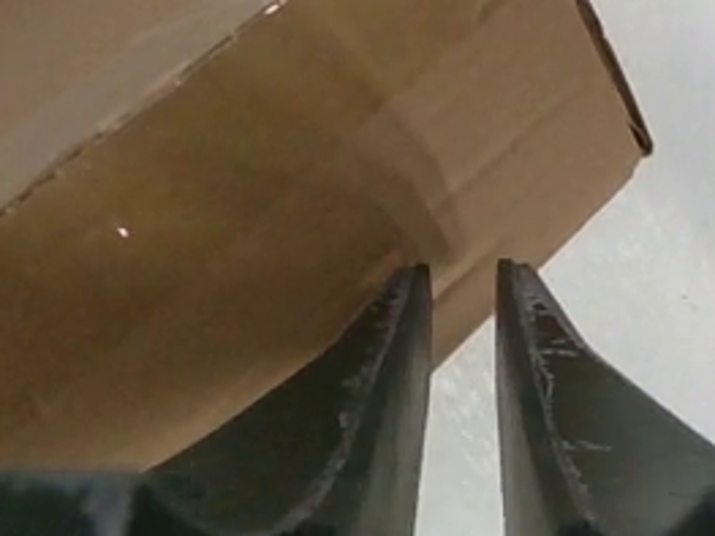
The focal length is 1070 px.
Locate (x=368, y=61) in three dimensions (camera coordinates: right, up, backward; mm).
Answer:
(1, 27, -137)

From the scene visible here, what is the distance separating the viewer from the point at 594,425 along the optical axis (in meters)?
0.089

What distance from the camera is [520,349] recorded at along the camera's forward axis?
110 millimetres

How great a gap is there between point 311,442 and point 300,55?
0.060 metres

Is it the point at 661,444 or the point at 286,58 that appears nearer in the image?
the point at 661,444

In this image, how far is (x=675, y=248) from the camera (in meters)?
0.332

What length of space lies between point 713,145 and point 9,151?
0.248 m

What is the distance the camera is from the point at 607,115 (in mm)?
158

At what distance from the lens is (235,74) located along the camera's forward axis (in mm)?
129

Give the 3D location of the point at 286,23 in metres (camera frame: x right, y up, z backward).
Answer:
(-0.009, 0.030, -0.131)

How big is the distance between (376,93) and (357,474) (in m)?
0.070

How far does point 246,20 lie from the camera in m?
0.129

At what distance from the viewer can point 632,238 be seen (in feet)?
1.051

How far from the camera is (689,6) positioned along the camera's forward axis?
0.989 ft

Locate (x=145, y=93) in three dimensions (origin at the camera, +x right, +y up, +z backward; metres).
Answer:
(-0.025, 0.021, -0.126)

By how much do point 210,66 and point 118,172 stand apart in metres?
0.016

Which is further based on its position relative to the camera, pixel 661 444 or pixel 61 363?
pixel 61 363

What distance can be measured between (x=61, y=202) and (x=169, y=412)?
31mm

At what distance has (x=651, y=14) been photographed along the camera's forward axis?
0.968 ft

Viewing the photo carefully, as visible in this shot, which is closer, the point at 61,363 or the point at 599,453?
the point at 599,453
